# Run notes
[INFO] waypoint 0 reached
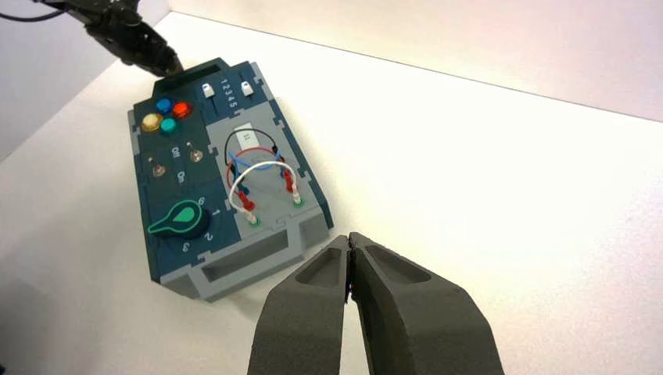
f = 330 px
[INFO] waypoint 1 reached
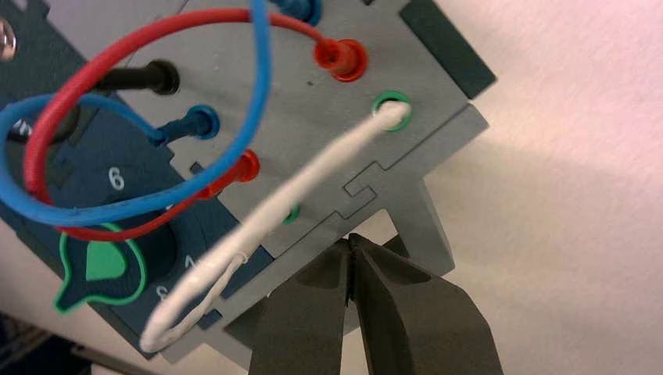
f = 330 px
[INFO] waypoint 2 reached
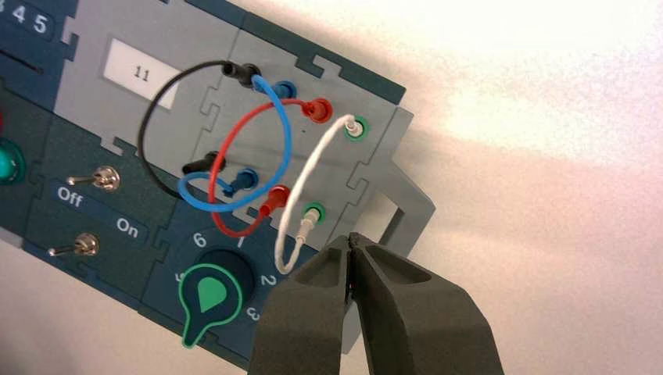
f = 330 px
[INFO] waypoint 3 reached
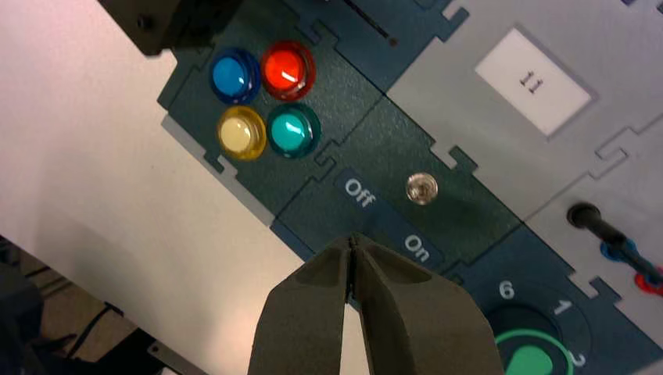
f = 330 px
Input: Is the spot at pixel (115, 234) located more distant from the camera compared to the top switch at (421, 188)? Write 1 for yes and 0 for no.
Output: 1
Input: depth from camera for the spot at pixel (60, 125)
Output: 34.7 cm
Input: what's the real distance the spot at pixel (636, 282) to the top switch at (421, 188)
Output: 11.1 cm
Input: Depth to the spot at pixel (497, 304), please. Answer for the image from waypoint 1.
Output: 21.0 cm
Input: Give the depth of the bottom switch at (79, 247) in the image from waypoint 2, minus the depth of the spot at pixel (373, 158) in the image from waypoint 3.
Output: 4.2 cm
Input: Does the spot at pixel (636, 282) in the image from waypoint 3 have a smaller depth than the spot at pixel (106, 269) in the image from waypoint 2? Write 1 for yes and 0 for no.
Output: 1
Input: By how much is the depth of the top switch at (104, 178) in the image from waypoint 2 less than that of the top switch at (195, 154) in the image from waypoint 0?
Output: 25.0 cm
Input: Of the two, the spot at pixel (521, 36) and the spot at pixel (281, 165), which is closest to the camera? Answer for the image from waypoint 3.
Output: the spot at pixel (521, 36)
